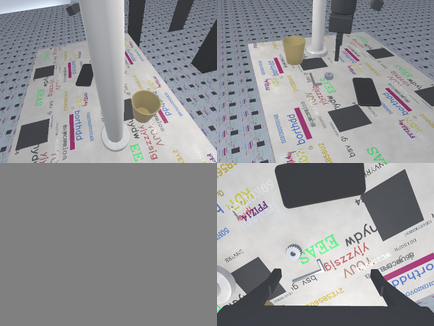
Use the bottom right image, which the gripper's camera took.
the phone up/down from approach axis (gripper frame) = up by 9.9 cm
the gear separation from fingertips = 14.8 cm
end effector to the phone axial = 12.8 cm
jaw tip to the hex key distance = 15.4 cm
